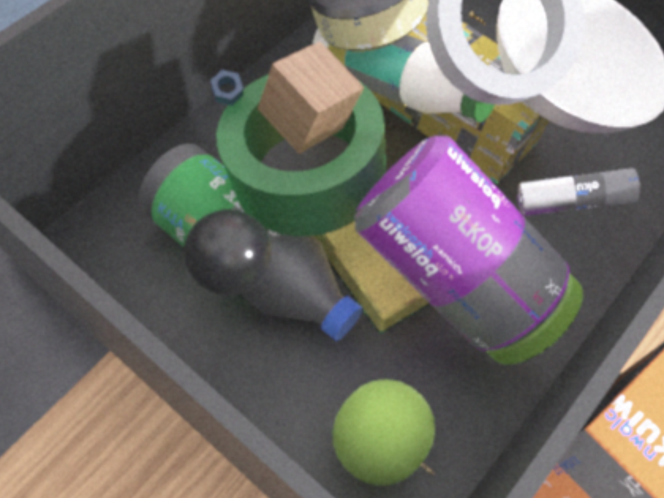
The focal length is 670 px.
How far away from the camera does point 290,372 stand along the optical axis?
19.54 inches

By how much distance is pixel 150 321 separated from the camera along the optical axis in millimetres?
512

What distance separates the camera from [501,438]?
477 mm

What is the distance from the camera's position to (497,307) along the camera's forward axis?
0.41 metres

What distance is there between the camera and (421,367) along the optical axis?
1.642 ft

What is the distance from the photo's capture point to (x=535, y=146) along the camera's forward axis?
0.60m

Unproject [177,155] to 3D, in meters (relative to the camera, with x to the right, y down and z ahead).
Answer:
(-0.113, -0.068, 0.504)

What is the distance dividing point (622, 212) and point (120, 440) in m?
0.44

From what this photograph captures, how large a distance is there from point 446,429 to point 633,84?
31.5cm

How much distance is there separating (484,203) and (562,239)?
18.8 centimetres

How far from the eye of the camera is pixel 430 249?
39.7 centimetres

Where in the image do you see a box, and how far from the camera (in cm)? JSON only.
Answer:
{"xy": [661, 446], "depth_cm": 31.7}

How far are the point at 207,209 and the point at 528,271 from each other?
226mm

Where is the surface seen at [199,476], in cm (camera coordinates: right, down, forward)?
(-9.1, 15.8, 46.2)

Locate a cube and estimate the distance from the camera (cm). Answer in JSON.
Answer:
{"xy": [309, 97], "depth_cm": 41.4}

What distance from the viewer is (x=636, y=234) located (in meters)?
0.56
